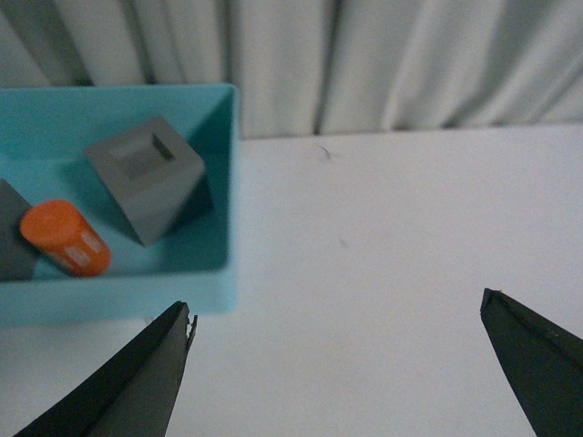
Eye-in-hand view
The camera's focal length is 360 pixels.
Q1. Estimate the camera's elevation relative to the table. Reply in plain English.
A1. The lens's height over the table is 13.9 inches.

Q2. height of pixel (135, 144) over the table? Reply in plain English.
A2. Measured up from the table, pixel (135, 144) is at 3.3 inches.

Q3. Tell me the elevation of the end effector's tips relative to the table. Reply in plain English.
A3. The tool tip's height over the table is 10.2 inches.

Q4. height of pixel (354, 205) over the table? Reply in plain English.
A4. Relative to the table, the height of pixel (354, 205) is 0.0 inches.

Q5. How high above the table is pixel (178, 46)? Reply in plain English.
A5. Relative to the table, the height of pixel (178, 46) is 5.7 inches.

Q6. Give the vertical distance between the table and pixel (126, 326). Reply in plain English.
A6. Pixel (126, 326) is 0.0 inches above the table.

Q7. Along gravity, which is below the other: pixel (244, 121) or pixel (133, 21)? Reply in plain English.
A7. The one that's lower is pixel (244, 121).

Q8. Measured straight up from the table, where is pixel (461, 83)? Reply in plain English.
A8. Pixel (461, 83) is 2.8 inches above the table.

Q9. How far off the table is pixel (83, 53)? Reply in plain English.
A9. Measured up from the table, pixel (83, 53) is at 5.5 inches.

